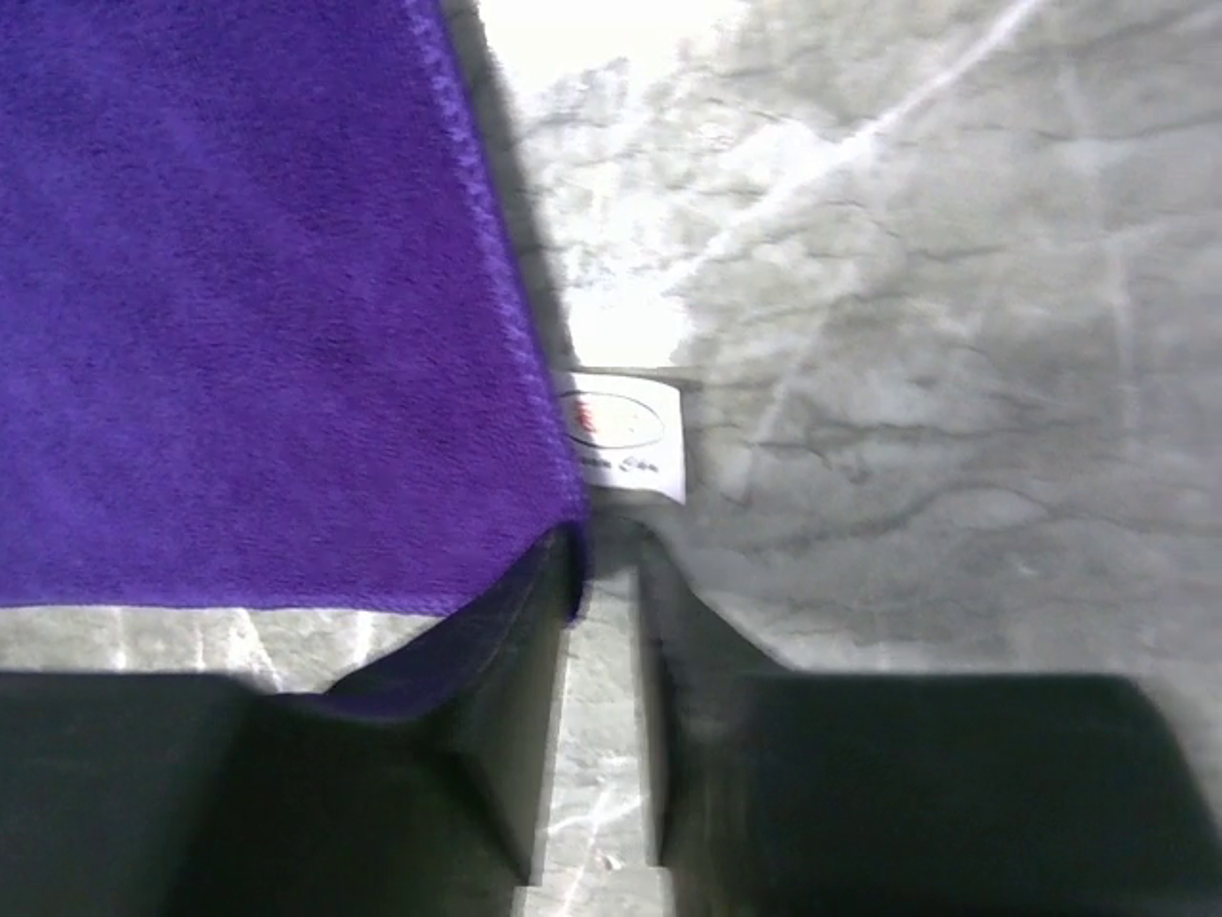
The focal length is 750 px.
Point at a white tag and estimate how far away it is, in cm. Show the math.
Location: (621, 419)
Endpoints: (569, 438), (682, 438)
Span in pixels = 682 - 569 = 113 px
True span ~ 2.2 cm
Depth = focal length * true span / span in pixels = 750 * 2.2 / 113 = 14.6 cm
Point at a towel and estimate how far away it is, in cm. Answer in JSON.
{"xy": [277, 400], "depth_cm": 15.6}
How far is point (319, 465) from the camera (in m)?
0.16
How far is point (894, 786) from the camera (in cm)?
3.1
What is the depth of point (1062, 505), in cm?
12.2
